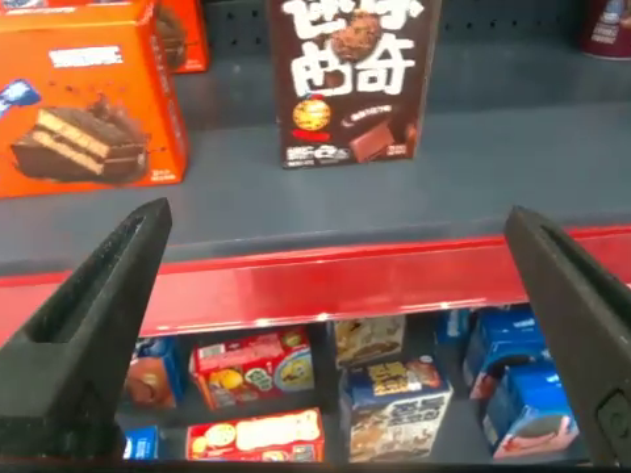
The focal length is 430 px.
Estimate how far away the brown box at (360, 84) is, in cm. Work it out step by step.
Real span ≈ 8.8 cm
Edges: (275, 84), (426, 84)
Span in pixels = 426 - 275 = 151 px
Distance = focal length * real span / span in pixels = 430 * 8.8 / 151 = 25.1 cm
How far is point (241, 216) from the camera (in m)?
0.255
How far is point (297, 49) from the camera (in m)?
0.233
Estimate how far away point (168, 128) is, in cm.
26.0
